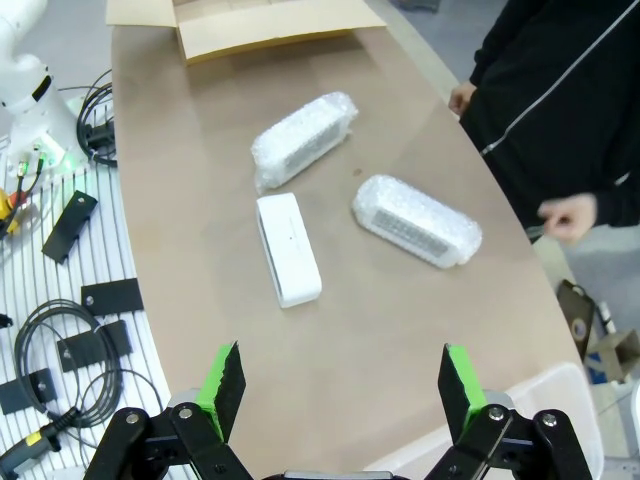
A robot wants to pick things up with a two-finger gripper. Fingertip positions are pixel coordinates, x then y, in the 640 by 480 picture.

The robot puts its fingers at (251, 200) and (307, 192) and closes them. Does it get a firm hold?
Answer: No

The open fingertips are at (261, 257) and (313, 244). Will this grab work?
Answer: Yes

